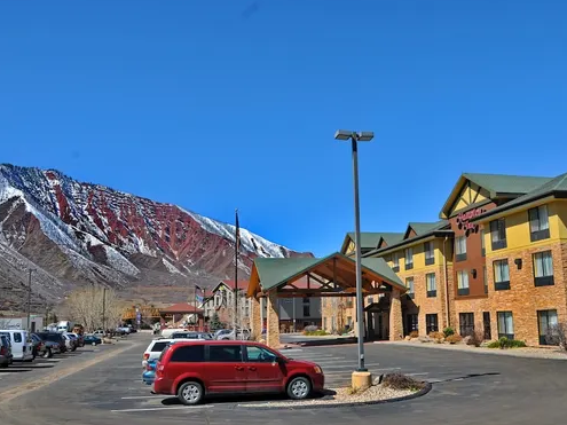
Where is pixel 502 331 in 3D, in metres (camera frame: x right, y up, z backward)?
(14.11, -7.69, -40.21)

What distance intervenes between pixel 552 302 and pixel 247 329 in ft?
119

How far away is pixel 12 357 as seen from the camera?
31.2 meters

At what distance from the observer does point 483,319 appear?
43.3 m

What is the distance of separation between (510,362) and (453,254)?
74.8 ft

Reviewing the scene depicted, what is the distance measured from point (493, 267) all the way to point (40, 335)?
105ft

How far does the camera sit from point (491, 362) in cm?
2720

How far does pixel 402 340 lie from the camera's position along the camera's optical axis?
4999 centimetres

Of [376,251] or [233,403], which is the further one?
[376,251]

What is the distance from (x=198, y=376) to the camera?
52.1 feet

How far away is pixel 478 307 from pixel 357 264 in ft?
94.4

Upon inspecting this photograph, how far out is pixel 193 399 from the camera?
1585 centimetres

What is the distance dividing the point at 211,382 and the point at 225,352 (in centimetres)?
83

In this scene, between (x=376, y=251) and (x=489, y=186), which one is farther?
(x=376, y=251)

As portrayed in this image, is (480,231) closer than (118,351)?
Yes

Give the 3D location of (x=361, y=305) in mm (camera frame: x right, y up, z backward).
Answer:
(2368, -2821, -18942)

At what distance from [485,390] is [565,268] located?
60.7ft

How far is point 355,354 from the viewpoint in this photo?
37.2 m

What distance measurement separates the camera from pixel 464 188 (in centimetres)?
4651

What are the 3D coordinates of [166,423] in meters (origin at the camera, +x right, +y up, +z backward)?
(-2.50, -4.50, -13.31)

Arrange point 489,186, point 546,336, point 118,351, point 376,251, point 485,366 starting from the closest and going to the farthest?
point 485,366
point 546,336
point 489,186
point 118,351
point 376,251

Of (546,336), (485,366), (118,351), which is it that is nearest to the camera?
(485,366)

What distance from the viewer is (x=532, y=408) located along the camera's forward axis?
1442 cm
